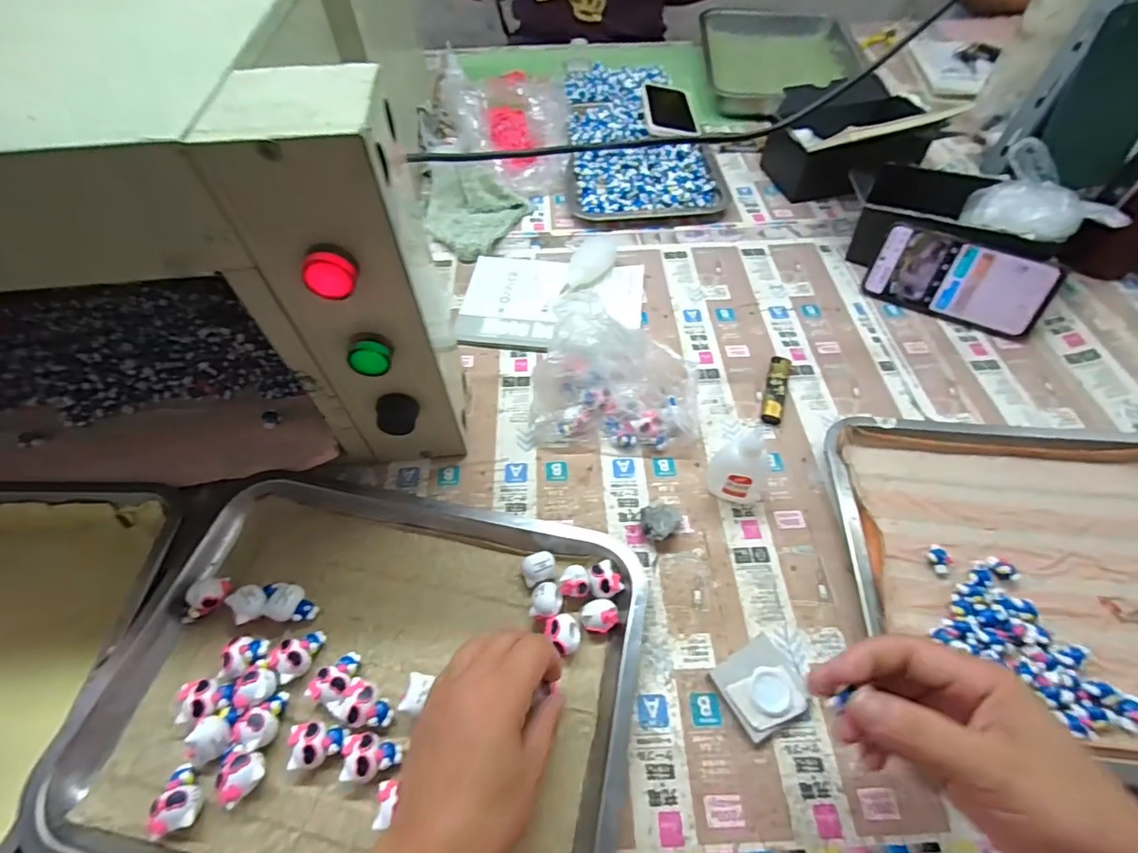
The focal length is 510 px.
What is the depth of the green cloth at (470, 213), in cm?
66.9
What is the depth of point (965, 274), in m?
0.526
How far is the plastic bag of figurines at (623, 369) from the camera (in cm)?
46.1
